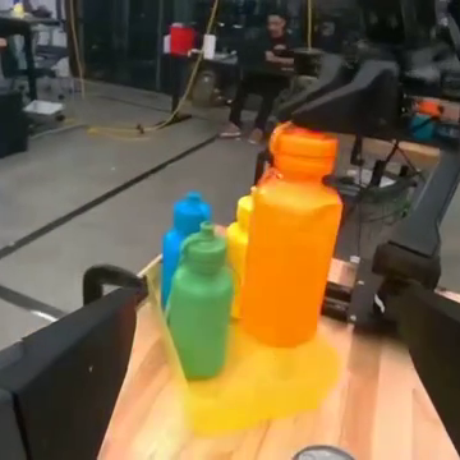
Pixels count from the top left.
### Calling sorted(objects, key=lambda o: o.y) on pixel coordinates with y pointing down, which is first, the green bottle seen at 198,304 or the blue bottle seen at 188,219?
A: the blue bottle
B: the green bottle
A: the blue bottle

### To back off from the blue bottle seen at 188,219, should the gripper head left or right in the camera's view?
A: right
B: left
A: right

